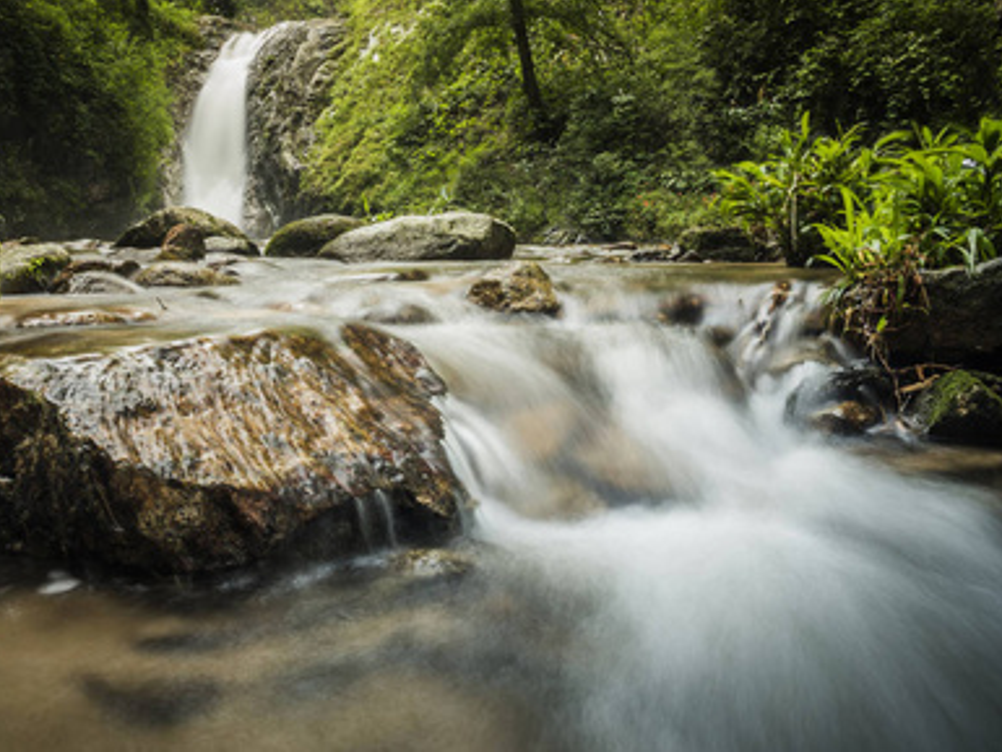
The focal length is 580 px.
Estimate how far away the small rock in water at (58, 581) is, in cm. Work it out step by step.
Endpoints: (36, 588), (81, 582)
True span ≈ 16.0 cm
Apparent span = √((81 - 36)² + (588 - 582)²) = 45 px
Distance from the camera = focal length × true span / apparent span = 580 × 16.0 / 45 = 206.2 cm
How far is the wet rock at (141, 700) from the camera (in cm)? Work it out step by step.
Endpoints: (79, 687), (220, 694)
True span ≈ 37.7 cm
Apparent span = √((220 - 79)² + (694 - 687)²) = 141 px
Distance from the camera = focal length × true span / apparent span = 580 × 37.7 / 141 = 155.1 cm
